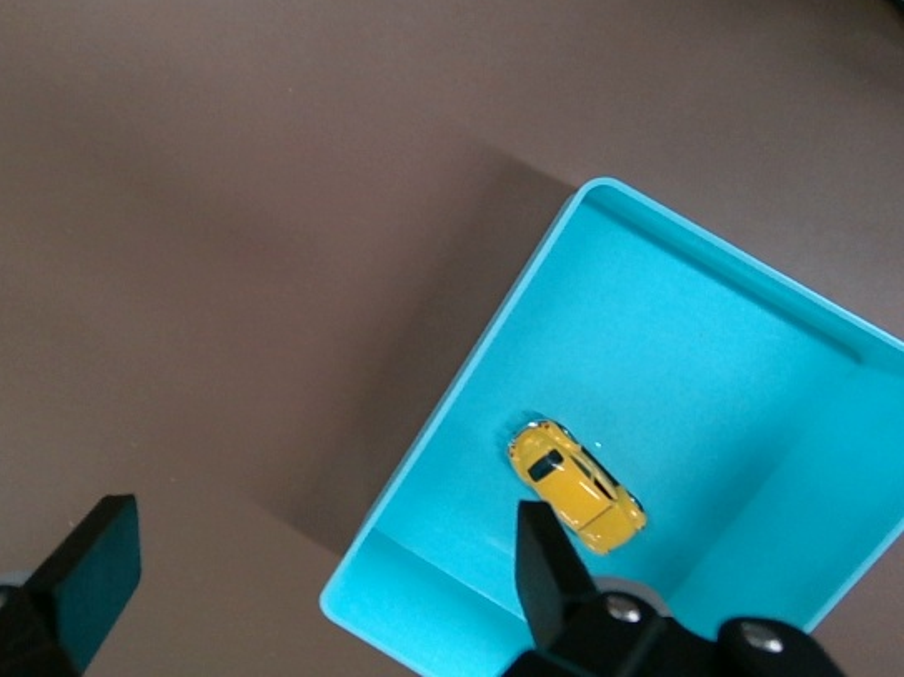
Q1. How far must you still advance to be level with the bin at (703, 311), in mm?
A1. ~267 millimetres.

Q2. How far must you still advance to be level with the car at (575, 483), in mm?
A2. ~255 millimetres.

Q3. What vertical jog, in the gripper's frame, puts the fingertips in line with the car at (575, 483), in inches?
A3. 4.2 inches down.

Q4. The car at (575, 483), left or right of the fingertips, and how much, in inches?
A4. 5.8 inches right.

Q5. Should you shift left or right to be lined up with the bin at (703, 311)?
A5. Right.

